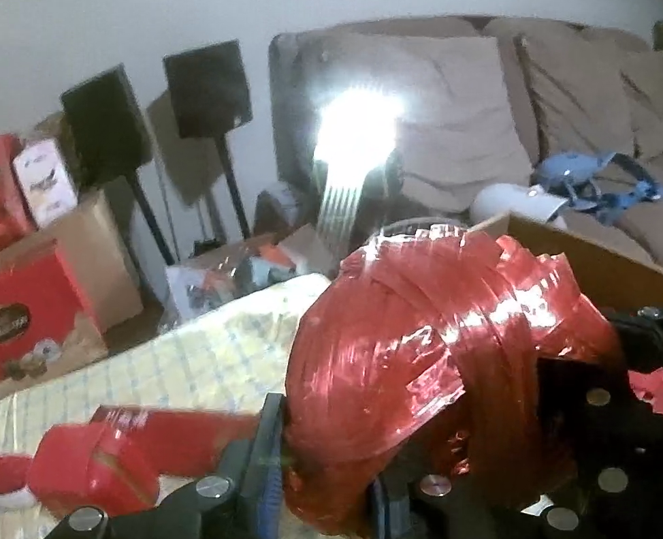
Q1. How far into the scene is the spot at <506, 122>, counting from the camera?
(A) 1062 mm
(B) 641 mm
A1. A

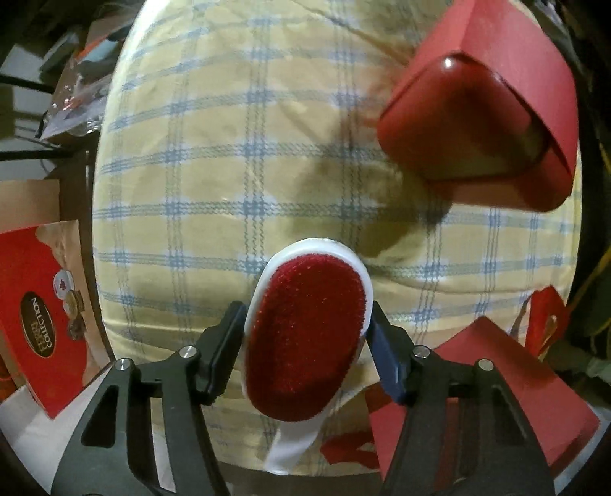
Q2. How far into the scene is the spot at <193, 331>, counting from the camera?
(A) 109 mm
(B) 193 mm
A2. A

